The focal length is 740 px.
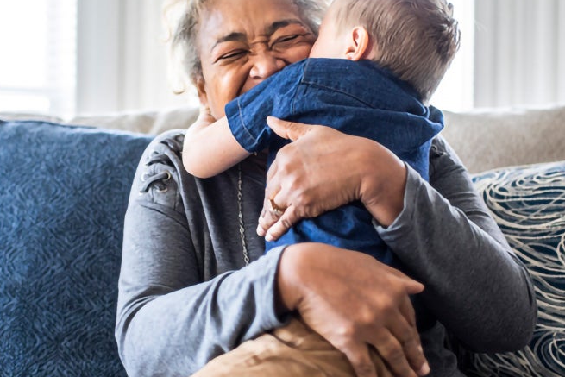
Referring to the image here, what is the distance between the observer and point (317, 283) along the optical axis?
3.09 feet

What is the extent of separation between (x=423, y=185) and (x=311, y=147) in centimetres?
17

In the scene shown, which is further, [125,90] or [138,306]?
[125,90]

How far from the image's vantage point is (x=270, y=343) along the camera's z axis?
2.95ft

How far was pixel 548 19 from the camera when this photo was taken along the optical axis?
8.67ft

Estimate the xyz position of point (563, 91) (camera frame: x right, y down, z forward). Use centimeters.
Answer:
(99, -34, 264)

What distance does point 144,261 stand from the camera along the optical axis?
3.91ft

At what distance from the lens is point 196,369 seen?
1060mm

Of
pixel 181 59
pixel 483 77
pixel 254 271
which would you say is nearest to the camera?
pixel 254 271

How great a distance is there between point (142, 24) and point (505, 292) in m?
2.09

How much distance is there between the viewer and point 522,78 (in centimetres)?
268

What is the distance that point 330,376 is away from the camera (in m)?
0.89

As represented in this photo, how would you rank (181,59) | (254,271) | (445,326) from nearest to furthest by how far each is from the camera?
1. (254,271)
2. (445,326)
3. (181,59)

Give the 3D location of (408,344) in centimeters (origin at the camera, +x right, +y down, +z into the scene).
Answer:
(16, 20, 98)

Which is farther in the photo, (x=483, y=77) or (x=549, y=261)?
(x=483, y=77)

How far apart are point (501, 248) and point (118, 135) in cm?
84

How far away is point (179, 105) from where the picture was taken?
2.75m

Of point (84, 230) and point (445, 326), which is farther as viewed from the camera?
point (84, 230)

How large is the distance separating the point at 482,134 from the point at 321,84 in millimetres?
724

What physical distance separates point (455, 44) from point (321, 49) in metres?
0.22

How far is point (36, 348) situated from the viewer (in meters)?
1.42

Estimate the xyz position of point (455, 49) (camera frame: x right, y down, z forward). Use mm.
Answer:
(284, -227, 1219)

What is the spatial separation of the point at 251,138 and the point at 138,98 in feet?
5.93
